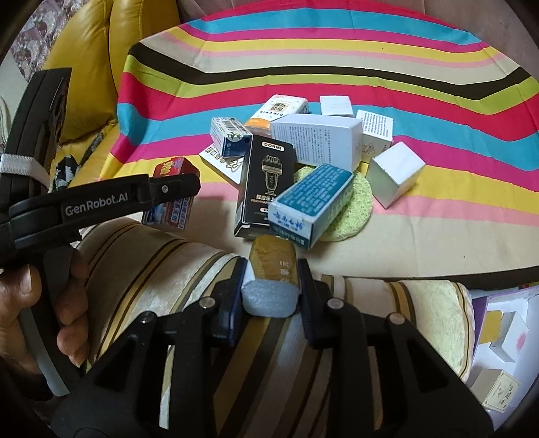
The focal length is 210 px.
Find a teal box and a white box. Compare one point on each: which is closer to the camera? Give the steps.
Teal box: at (300, 215), depth ≈ 11.9 cm
White box: at (391, 172), depth ≈ 14.5 cm
Comparison: 11.9 < 14.5
Answer: teal box
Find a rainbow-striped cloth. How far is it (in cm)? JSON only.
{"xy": [178, 70], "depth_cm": 34.5}
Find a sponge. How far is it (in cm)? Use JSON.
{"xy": [352, 218], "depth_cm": 16.1}
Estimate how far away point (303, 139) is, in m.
0.176
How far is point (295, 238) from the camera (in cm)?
12.3
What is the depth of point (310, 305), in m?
0.079
